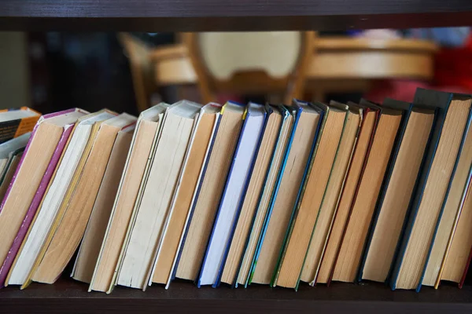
1. is the book cover at (423,175) further away than 30 centimetres from cam
Answer in JSON.
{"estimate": true}
2. Estimate how far from the lens the book at (127,197) is. (Unit: cm) Answer in JSON.
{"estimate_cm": 72.9}
3. So how far is the book cover at (423,175) from the book at (127,197)? (Unit: cm) Answer in JSON.
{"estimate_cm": 31.3}
